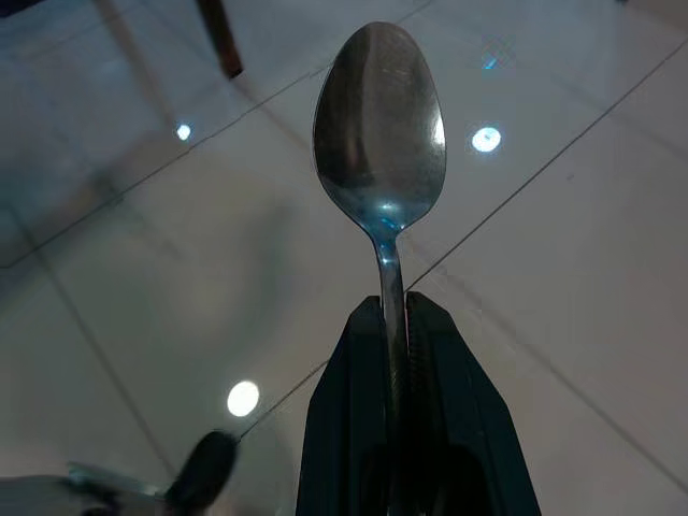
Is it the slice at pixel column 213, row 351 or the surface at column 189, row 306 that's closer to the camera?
Not visible

Please tell me whether the surface at column 672, row 184 or the surface at column 503, row 47 is farther from the camera.
The surface at column 503, row 47

Say whether the metal spoon at pixel column 378, row 129 sits closer to the lens than the surface at column 137, row 174 does. (Y/N)
Y

Estimate the true distance between the surface at column 621, row 168 and the surface at column 166, row 141.
0.958 meters

